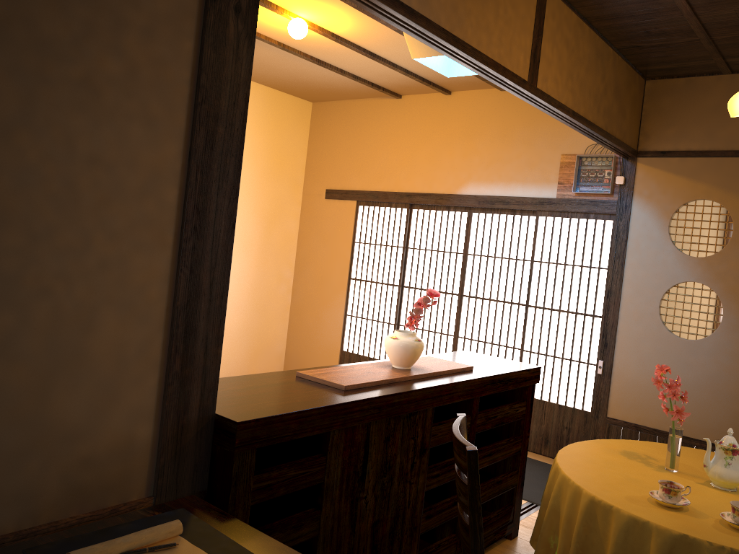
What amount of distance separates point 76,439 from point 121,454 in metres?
0.15

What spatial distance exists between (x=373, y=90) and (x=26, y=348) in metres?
5.15

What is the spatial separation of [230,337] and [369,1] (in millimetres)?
4705

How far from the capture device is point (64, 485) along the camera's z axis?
163 cm

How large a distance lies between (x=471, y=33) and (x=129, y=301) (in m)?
1.98

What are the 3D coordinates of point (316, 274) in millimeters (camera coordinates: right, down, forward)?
(-573, 173, 6915)

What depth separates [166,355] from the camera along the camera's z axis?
1823 millimetres

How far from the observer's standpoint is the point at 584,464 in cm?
278

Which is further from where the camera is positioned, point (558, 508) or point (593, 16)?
point (593, 16)

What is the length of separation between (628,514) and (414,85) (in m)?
4.43

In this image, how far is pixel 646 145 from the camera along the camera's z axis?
4855 millimetres

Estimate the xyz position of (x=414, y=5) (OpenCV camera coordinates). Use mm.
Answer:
(180, -1010, 2552)

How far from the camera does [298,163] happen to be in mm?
7021

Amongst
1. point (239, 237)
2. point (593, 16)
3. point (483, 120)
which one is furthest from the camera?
point (239, 237)

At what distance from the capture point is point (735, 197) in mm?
4463

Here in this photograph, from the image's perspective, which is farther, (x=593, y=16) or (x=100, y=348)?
(x=593, y=16)

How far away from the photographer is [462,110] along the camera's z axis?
588cm

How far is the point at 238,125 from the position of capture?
1924mm

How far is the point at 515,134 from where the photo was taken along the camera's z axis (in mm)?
5538

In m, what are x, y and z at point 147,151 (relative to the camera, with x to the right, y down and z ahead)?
(-0.59, -0.29, 1.72)

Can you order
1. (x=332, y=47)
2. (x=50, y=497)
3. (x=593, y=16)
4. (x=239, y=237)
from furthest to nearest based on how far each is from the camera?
(x=239, y=237), (x=332, y=47), (x=593, y=16), (x=50, y=497)

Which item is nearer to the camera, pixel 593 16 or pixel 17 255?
pixel 17 255

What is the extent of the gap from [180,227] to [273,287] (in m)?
5.13
